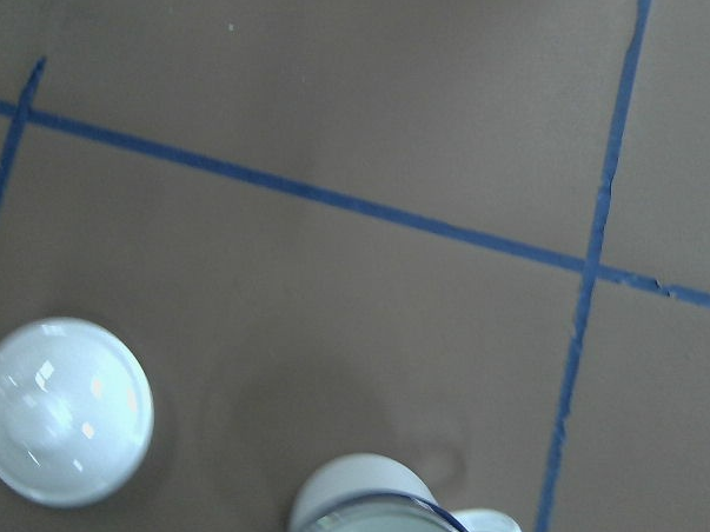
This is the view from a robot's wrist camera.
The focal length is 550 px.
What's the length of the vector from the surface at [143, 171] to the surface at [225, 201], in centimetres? It's about 5.9 cm.
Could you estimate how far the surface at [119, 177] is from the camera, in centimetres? Roughly 36.4 cm from the viewpoint.
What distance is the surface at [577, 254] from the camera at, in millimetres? Around 375 mm.
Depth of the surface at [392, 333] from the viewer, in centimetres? Looks like 36.5 cm.
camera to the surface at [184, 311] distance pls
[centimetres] The camera is 35.9 cm from the surface at [184, 311].
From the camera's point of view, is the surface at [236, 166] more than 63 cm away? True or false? False.
